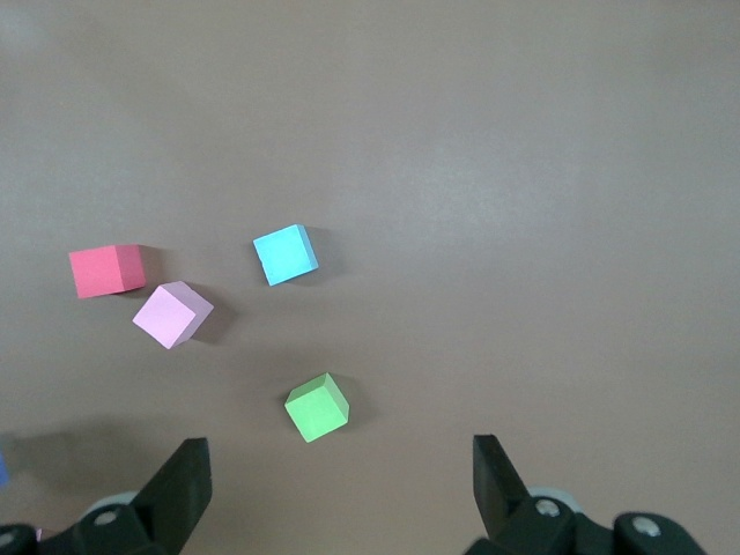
Assess: is the pink block seen at <176, 311> too wide for a finger spread of 40 millimeters?
A) Yes
B) No
A
If the camera stays put, does the pink block seen at <176, 311> need to go right or left to end up horizontally centred?
A) left
B) right
B
Camera directions only: what left/right, up/down and forward/back move takes the green block seen at <317, 405> to the pink block seen at <176, 311>?
A) 175 millimeters left, 121 millimeters down and 14 millimeters back
B) 175 millimeters right, 121 millimeters up and 14 millimeters back
C) 175 millimeters left, 121 millimeters up and 14 millimeters back
D) 175 millimeters right, 121 millimeters down and 14 millimeters back
C
